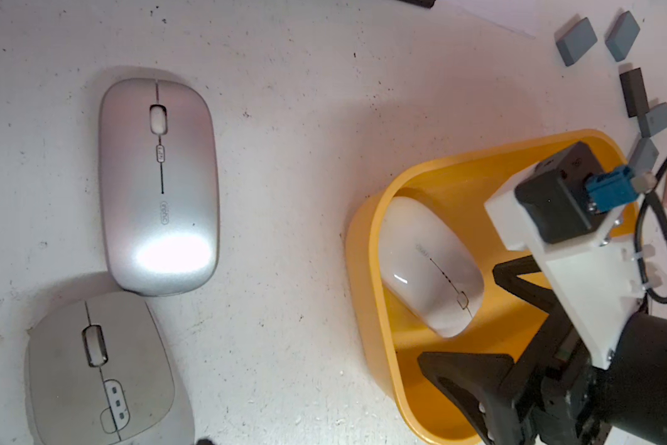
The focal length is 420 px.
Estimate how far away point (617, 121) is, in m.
0.43
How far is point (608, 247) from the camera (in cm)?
19.5
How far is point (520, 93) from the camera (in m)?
0.37
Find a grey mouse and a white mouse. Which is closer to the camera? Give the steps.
Grey mouse: at (156, 125), depth ≈ 22.3 cm
White mouse: at (429, 269), depth ≈ 28.8 cm
Depths: 22.3 < 28.8
Answer: grey mouse
